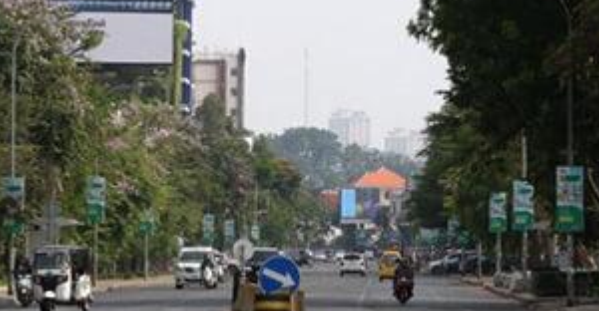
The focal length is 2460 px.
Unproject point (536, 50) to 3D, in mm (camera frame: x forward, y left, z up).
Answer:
(65105, -6171, 2738)

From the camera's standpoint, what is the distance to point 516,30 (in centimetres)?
6321

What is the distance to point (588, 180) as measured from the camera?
242 ft

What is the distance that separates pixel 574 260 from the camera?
247ft

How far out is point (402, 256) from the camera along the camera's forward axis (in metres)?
75.3

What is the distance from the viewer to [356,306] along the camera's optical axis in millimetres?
69798

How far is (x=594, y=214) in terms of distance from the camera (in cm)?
7645

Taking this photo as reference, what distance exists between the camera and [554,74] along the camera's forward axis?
62981 millimetres

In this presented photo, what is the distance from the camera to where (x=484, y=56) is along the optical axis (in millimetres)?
65257

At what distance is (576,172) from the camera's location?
6601cm

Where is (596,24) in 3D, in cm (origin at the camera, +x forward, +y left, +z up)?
(5817, -690, 305)

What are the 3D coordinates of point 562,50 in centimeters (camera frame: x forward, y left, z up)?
(5978, -628, 251)
